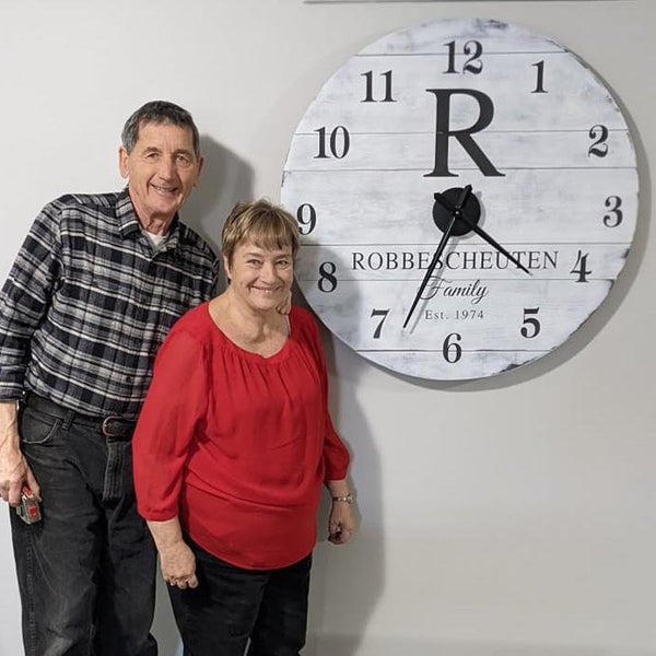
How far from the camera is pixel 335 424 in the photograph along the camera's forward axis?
4.68ft

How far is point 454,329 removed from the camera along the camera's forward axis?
1343 millimetres

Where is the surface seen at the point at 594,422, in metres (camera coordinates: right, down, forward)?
(0.55, 0.19, 1.42)

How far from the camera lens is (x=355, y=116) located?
1.29 m

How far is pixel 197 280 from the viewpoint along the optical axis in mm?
1289

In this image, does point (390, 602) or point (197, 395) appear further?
point (390, 602)

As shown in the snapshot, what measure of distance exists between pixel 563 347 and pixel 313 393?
54 centimetres

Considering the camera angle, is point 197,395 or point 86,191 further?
point 86,191

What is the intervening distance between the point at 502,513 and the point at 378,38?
984mm

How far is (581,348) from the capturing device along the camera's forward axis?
1.39 m

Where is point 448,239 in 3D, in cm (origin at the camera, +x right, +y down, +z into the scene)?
(23, -17, 132)

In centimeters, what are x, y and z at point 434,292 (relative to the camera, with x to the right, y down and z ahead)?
(21, -7, 134)

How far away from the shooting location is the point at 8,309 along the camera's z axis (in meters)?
1.17

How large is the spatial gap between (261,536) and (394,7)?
998mm

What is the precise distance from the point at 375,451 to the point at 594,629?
2.04ft

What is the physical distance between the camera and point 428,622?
4.91 ft

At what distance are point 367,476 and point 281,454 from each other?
12.8 inches

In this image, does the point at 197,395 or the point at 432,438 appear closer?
the point at 197,395

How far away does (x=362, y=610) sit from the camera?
1496mm

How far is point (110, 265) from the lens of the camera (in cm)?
119

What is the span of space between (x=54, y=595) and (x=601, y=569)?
43.1 inches
